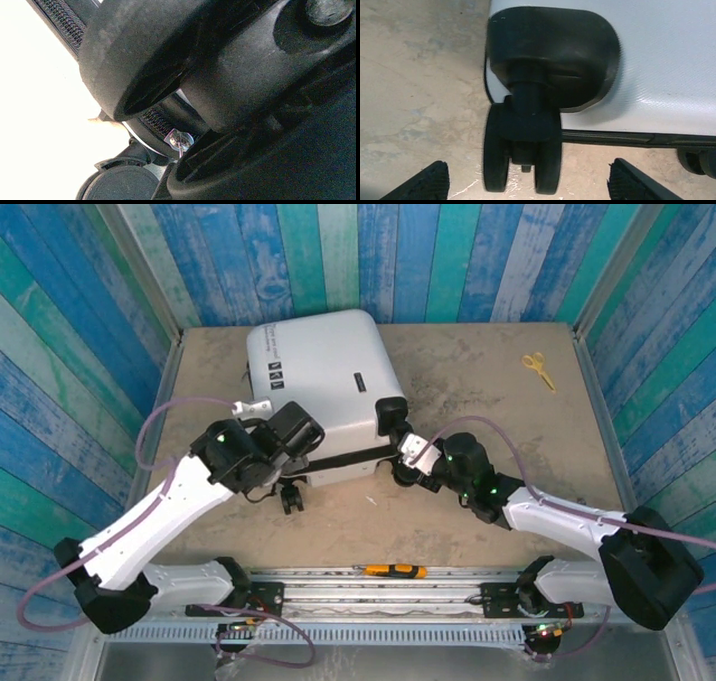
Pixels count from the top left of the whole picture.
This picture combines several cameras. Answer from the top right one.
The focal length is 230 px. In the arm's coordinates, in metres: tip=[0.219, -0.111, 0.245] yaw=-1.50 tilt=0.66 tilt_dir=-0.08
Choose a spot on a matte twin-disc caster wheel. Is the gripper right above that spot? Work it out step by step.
Matte twin-disc caster wheel: at (523, 155)
Going straight down, the gripper lands at: (522, 163)
Gap right in the picture: about 0.000 m
Gap up in the picture: about 0.004 m
Picture right, in the arm's axes = (cos(yaw), sin(yaw)) = (cos(-1.50), sin(-1.50)) = (0.071, -0.997)
Picture up, in the arm's axes = (-sin(yaw), cos(yaw)) = (0.997, 0.071)
Move = gap right * picture right + gap up * picture up = 0.000 * (0.071, -0.997) + 0.004 * (0.997, 0.071) = (0.004, 0.000) m
Target = tip + move = (0.219, -0.111) + (0.004, 0.000) = (0.223, -0.111) m
Distance to move = sqrt(0.004^2 + 0.000^2) = 0.004 m
Lined up (within 0.02 m)? 0.004 < 0.02, so yes
